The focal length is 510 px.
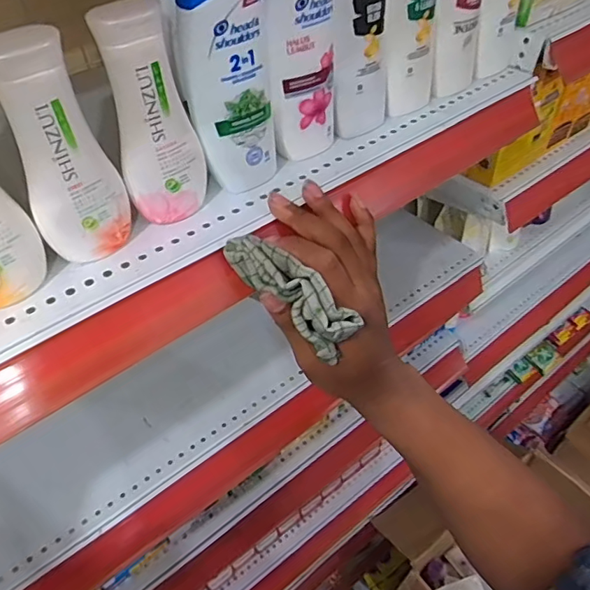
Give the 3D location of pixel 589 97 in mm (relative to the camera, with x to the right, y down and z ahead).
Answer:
(374, -251, 649)

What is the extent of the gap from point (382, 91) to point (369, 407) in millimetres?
262

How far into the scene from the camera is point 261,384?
54.6cm

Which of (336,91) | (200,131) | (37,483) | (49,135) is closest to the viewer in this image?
(49,135)

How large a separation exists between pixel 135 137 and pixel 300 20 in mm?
135

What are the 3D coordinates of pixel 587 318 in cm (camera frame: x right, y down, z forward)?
(74.7, 6.0, 130.3)

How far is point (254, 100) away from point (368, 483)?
27.98 inches

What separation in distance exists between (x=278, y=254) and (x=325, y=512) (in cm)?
65.3

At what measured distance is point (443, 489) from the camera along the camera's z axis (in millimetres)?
420

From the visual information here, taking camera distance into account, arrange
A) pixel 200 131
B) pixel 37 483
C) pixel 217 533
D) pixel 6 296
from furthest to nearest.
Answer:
1. pixel 217 533
2. pixel 37 483
3. pixel 200 131
4. pixel 6 296

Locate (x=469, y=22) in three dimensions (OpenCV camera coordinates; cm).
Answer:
(14.8, -23.2, 43.4)

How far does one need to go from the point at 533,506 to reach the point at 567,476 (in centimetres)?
69.4

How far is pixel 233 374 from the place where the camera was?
55.6 cm

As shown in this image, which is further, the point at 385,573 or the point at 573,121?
the point at 385,573

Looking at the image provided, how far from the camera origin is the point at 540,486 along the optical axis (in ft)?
1.469

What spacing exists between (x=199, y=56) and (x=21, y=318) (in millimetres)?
193

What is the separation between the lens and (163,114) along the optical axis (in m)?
0.313

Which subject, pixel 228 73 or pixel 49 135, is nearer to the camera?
pixel 49 135

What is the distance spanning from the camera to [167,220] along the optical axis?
36.3 centimetres

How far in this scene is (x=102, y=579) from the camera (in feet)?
1.826

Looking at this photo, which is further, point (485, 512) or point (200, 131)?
point (485, 512)

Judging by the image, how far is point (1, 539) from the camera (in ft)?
1.486

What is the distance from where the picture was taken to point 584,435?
5.693 feet
